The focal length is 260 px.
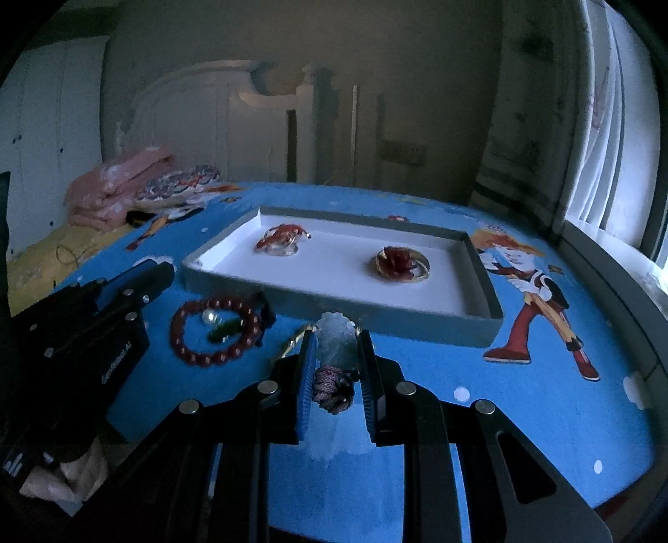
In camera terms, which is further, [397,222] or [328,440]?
[397,222]

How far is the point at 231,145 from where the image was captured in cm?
101.7

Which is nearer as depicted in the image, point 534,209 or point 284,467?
point 284,467

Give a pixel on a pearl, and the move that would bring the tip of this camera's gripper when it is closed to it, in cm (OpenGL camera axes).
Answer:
(211, 318), offset (-10.5, 0.1, -6.7)

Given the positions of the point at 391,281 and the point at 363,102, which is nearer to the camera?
the point at 391,281

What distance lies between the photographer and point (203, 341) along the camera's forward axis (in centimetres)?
18.4

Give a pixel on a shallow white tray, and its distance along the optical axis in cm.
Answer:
(471, 292), 24.0 cm

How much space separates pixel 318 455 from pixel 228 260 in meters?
0.235

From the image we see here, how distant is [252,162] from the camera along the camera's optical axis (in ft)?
3.421

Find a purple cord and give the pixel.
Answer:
(334, 388)

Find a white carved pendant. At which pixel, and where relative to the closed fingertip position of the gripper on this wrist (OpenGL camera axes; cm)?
(335,338), offset (-0.1, 0.8, 1.3)

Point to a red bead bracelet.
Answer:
(208, 355)

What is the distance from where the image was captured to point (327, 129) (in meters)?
0.919

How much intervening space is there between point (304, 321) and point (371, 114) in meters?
0.934

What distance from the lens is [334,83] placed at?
81.3 cm

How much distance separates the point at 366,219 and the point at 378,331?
0.577ft

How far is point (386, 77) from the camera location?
0.753 metres

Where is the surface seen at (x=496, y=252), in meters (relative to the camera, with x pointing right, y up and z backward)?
(0.242, 0.036, -0.336)

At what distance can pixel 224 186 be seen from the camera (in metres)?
0.576

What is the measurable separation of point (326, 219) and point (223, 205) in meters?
0.247

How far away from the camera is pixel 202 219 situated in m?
0.399

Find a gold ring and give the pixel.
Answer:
(403,259)

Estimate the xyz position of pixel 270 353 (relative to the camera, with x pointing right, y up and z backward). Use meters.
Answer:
(-0.049, -0.057, -0.181)
